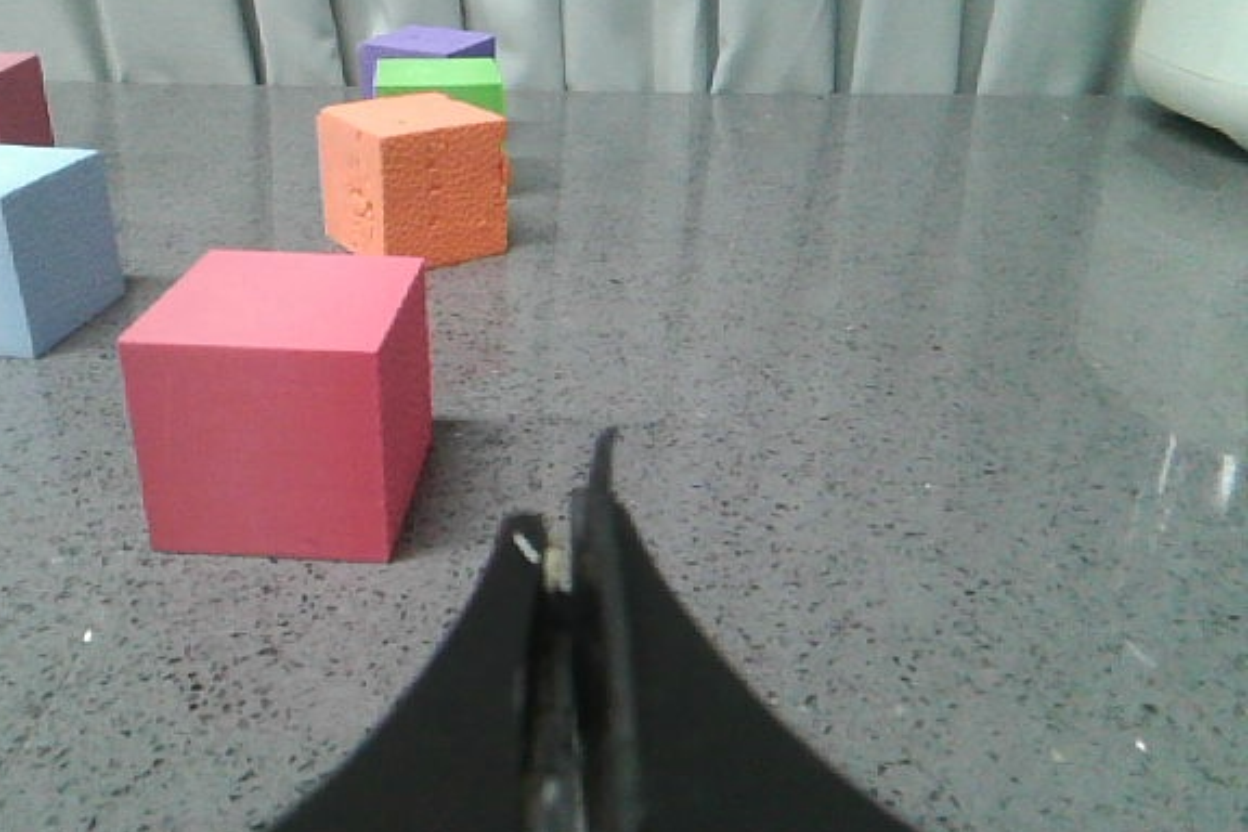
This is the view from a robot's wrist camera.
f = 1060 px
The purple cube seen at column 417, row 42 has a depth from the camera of 61.2 cm.
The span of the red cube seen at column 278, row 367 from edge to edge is 8.1 cm.
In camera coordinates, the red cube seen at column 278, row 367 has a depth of 24.9 cm.
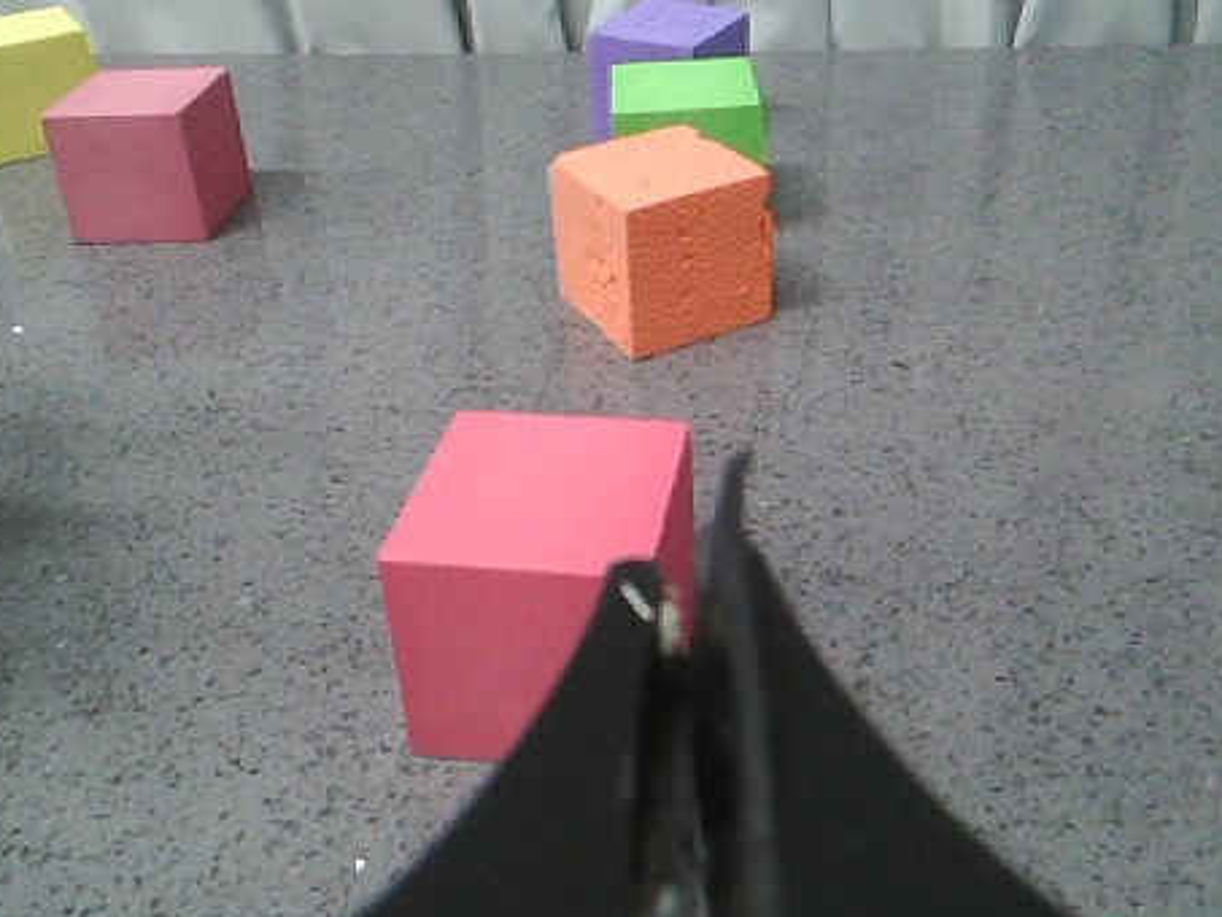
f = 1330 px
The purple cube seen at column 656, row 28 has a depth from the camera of 63.8 cm.
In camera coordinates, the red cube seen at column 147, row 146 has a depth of 56.7 cm.
